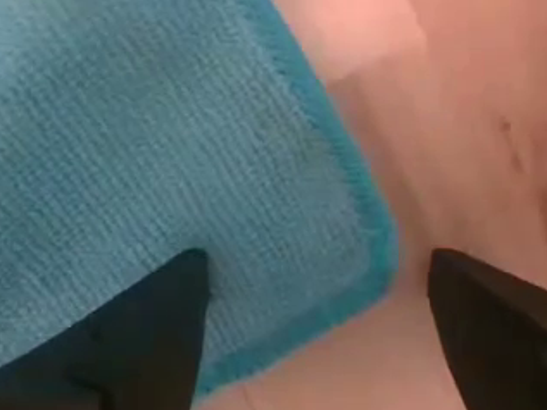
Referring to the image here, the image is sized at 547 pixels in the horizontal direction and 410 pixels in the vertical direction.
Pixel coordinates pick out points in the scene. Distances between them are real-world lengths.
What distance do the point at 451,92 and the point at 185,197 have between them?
54mm

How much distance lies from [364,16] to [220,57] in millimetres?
28

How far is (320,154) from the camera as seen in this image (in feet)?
0.343

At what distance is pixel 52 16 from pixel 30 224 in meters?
0.039

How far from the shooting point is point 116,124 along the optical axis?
0.103m

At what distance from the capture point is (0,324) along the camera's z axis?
10.8 centimetres

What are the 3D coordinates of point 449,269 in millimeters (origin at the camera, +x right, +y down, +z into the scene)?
(30, 11, 98)

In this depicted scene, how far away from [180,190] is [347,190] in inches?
1.24

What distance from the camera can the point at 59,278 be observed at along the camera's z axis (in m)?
0.107

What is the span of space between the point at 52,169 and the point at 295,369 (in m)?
0.060

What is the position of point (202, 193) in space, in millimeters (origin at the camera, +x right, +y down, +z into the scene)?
(-13, -2, 105)

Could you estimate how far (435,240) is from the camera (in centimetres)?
10.9

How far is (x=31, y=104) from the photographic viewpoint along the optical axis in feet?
0.333

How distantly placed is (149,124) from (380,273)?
52mm

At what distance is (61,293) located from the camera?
0.108m

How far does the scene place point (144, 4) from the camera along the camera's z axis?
9.9 centimetres

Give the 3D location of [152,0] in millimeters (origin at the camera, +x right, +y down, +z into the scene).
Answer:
(-22, -37, 99)

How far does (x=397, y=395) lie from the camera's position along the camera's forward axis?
0.370ft
